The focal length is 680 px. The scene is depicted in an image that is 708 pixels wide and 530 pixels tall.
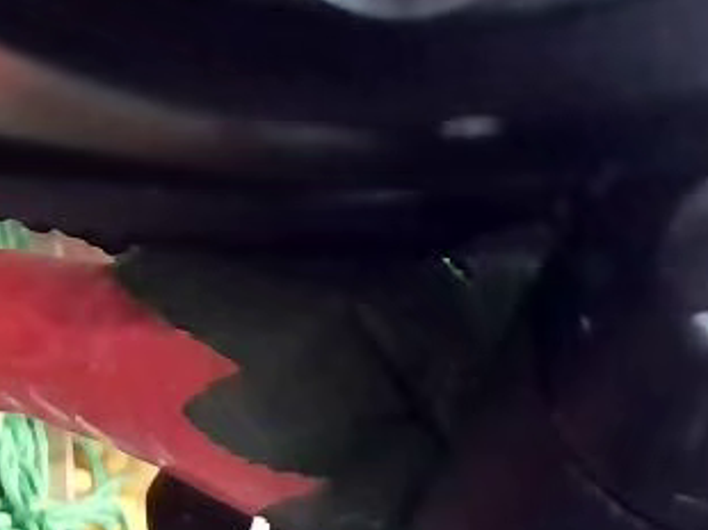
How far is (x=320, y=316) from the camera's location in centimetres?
7.1

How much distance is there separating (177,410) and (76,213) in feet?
0.07

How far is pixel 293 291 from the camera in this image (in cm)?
7.2

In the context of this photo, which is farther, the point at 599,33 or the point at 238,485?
the point at 238,485

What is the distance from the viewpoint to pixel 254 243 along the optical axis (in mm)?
71

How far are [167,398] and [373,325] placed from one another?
0.03m

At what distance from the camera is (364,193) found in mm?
60

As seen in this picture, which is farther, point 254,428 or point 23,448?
point 23,448

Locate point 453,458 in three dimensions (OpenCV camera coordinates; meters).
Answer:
(0.009, 0.018, 0.062)

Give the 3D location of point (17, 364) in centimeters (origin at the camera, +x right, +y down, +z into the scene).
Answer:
(-4.4, 1.3, 9.2)

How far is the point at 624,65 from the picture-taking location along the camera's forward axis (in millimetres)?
51

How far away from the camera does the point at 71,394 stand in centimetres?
8.5

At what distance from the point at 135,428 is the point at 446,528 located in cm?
4.0

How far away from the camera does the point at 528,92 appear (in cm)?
5.3

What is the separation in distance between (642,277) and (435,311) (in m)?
0.02

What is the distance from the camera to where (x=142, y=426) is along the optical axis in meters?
0.08

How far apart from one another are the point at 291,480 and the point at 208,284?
0.02 m

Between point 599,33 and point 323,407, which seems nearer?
point 599,33

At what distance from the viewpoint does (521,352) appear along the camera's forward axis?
60mm

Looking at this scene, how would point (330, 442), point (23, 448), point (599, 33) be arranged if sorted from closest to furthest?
point (599, 33)
point (330, 442)
point (23, 448)

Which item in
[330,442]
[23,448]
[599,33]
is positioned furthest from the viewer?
[23,448]

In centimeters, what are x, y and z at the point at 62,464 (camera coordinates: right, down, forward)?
(-34.3, 23.5, 79.7)

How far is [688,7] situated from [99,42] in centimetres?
4.0
